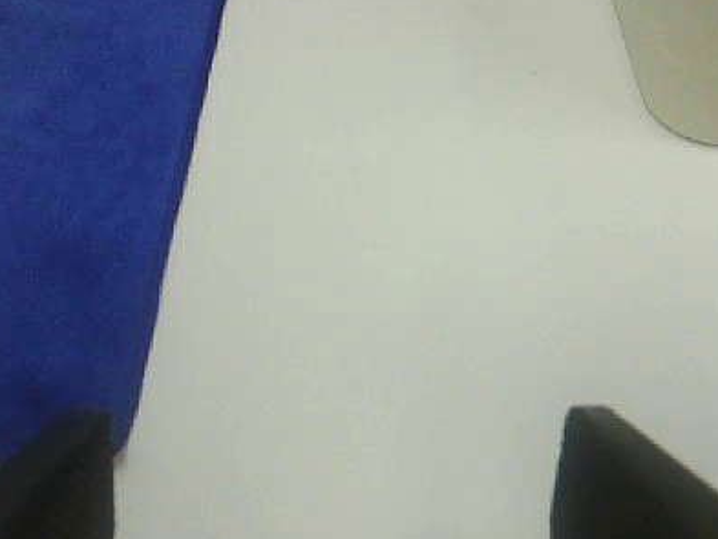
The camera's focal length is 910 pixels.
Between the spot at pixel (561, 271) and the spot at pixel (64, 477), the nearer to the camera turns out to be the spot at pixel (64, 477).
Taking depth into account, the spot at pixel (439, 220) and the spot at pixel (561, 271) are 5.6 cm apart.
In this image, the depth of the spot at pixel (35, 35) is roughly 44.2 cm.
The distance from the spot at pixel (618, 351) to the spot at pixel (64, 477) is 30.6 cm.
The distance from the camera to the spot at pixel (618, 351) comes out to 37.2 cm.
As far as I can tell, the spot at pixel (121, 306) is 36.9 cm from the camera.
